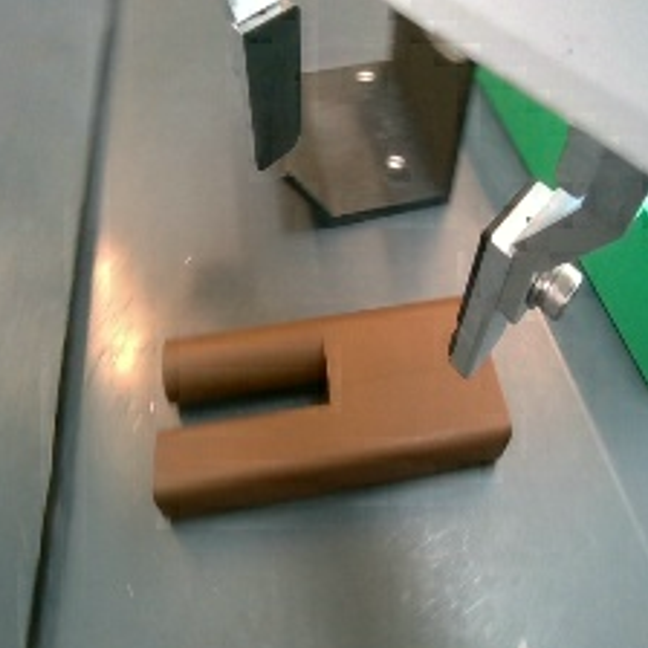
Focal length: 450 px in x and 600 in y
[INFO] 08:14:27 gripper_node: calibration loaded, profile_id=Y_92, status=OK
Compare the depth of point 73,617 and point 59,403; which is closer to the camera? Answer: point 73,617
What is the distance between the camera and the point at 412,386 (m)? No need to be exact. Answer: 0.20
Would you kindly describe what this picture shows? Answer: A robot gripper's two fingers are above a metallic grey surface with a brown two-pronged part lying on it, near a dark bracket and something green at the right edge.
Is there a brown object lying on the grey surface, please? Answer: Yes, a brown object is lying on the grey surface.
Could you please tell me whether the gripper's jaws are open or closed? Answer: The gripper's jaws are open.
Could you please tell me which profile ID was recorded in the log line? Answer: The profile ID is Y_92.
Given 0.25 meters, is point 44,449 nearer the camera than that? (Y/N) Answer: Y
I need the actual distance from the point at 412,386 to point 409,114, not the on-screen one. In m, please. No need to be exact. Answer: 0.18
